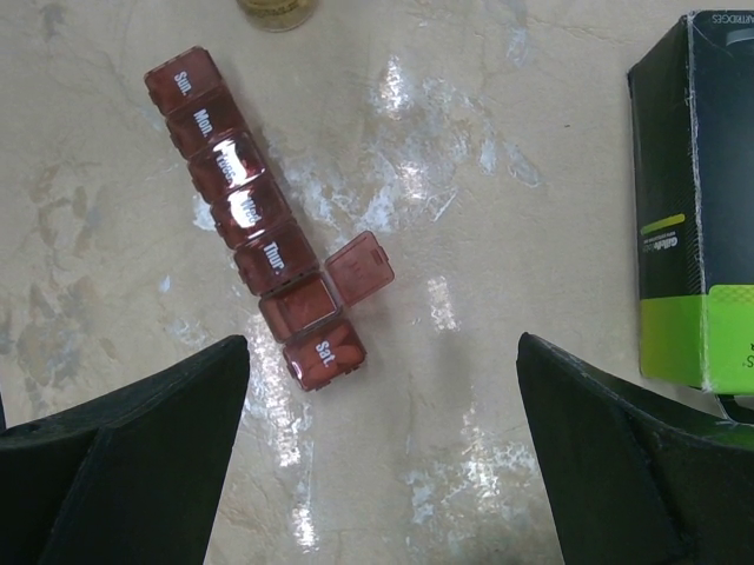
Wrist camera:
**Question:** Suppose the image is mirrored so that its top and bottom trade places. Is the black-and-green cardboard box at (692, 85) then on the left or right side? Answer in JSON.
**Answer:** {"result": "right"}

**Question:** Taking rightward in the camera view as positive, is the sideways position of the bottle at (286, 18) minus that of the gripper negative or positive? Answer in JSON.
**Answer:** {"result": "negative"}

